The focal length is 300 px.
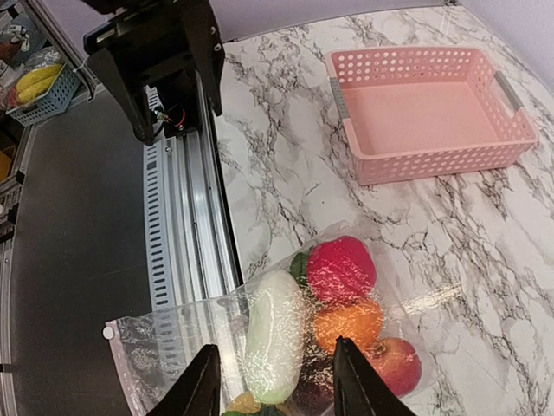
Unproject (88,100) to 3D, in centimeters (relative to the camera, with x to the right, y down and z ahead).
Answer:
(-45.8, -26.6, 62.7)

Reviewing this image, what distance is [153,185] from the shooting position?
469 millimetres

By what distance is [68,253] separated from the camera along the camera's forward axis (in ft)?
1.46

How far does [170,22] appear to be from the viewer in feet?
0.58

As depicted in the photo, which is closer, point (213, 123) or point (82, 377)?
point (82, 377)

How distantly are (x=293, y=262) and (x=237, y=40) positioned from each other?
0.55 meters

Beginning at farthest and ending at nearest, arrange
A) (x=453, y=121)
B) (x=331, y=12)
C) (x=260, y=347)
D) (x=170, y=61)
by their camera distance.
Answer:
(x=331, y=12)
(x=453, y=121)
(x=260, y=347)
(x=170, y=61)

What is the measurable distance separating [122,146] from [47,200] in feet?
0.70

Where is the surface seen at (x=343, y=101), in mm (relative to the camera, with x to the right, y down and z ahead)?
(95, -135, 365)

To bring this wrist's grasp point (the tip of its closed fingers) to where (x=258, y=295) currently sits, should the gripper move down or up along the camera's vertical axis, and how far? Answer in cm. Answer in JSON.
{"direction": "down", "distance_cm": 3.3}

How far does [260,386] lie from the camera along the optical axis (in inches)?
9.19

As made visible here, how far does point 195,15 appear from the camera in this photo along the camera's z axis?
16.9 centimetres

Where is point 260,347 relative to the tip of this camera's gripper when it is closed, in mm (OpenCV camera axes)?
(-10, 76, 155)

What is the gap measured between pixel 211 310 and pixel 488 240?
389mm

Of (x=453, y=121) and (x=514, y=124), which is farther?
(x=453, y=121)

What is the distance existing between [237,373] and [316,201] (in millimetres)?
247

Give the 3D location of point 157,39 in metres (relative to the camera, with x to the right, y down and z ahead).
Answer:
(-0.084, -0.124, 0.189)

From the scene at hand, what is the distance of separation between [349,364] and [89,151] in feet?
2.08

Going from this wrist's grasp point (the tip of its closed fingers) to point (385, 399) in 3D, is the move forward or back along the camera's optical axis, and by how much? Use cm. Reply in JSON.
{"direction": "back", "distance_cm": 3.2}

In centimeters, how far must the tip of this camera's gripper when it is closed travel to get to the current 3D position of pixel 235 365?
27.8

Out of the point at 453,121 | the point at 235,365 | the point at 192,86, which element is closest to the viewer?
the point at 235,365

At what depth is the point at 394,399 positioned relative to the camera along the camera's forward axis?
0.06 m

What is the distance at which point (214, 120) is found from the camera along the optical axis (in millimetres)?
506

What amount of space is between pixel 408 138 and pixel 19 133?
1.03m

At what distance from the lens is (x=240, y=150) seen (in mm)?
464

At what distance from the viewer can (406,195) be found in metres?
0.39

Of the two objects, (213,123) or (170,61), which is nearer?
(170,61)
